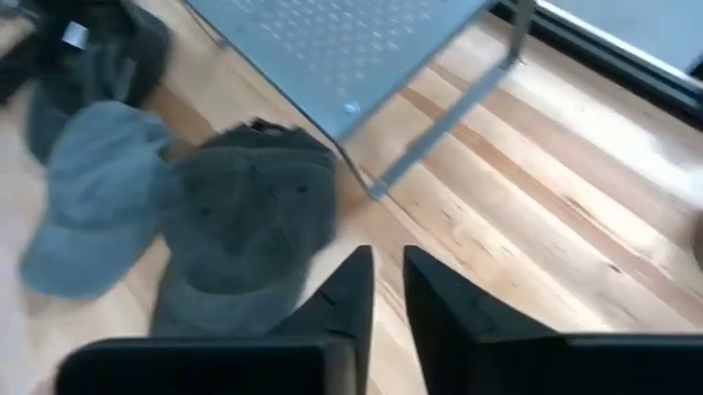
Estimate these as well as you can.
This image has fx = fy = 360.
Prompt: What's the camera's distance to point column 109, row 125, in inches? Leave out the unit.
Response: 15.9

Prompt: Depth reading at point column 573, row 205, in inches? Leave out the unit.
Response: 12.2

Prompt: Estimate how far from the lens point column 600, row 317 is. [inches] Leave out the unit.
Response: 11.0

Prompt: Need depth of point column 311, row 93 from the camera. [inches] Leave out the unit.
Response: 9.8

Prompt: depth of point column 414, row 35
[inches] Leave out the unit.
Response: 9.6

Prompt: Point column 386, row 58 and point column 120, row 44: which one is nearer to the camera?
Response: point column 386, row 58

